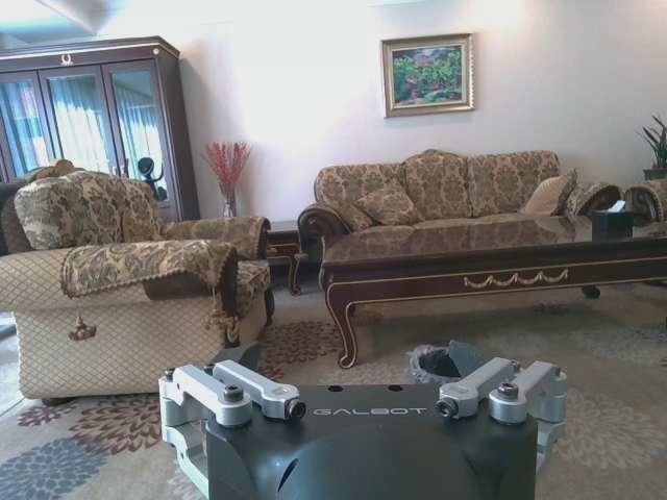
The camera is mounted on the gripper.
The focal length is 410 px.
Find the depth of the table at (490,265).
=> 1.79 meters.
Let me know the depth of the point at (540,194).
=> 3.22 meters.
What's the range from the camera to the point at (545,163)?
=> 3.41 meters.
What's the depth to the point at (614,96)?
=> 3.61 meters.
I'm wondering how far the point at (614,96) is from the table at (490,265).
=> 2.94 meters.
Is the point at (243,257) or is the point at (547,119) the farther one from the camera?
=> The point at (547,119).
